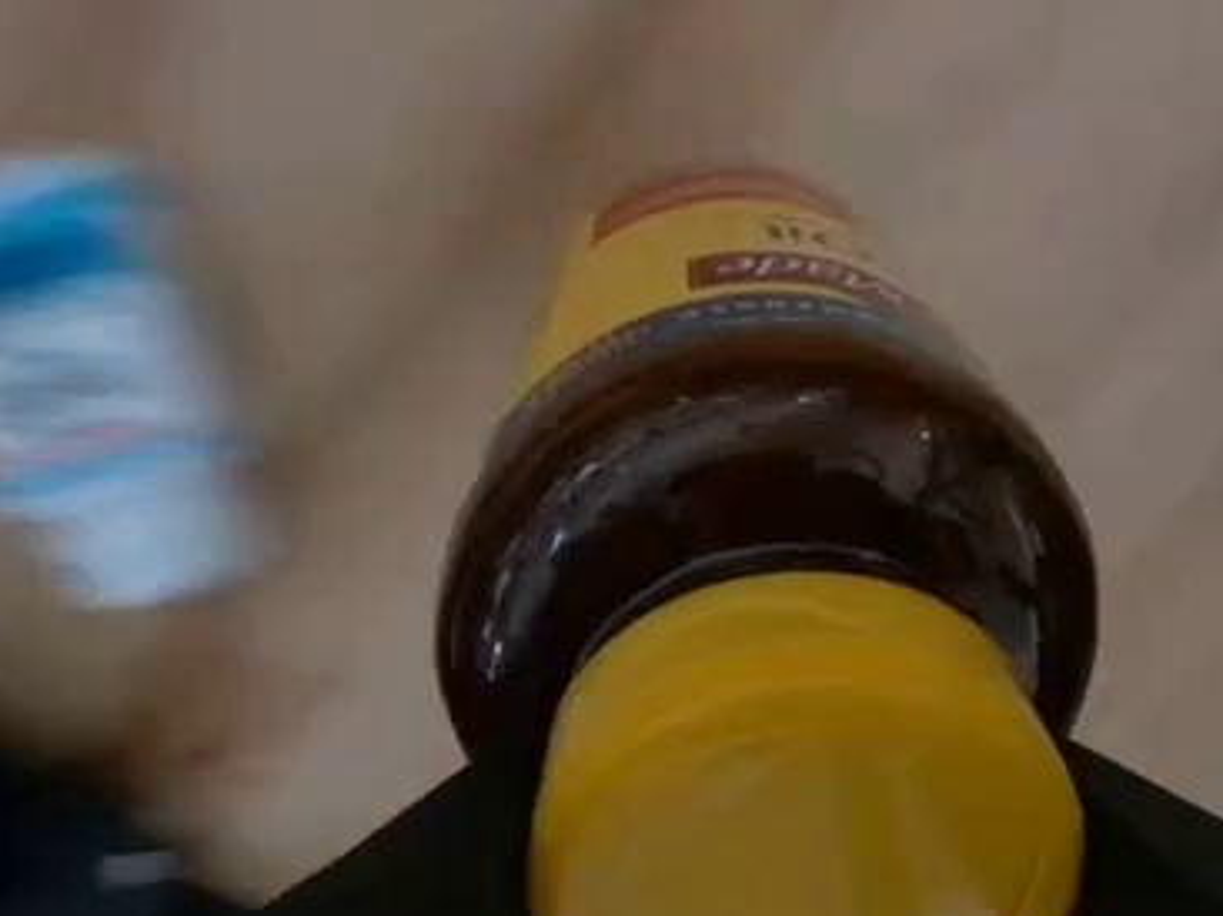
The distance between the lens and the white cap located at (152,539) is twenty-two centimetres.
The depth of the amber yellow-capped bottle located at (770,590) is nine centimetres.
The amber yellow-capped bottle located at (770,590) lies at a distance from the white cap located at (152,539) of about seventeen centimetres.
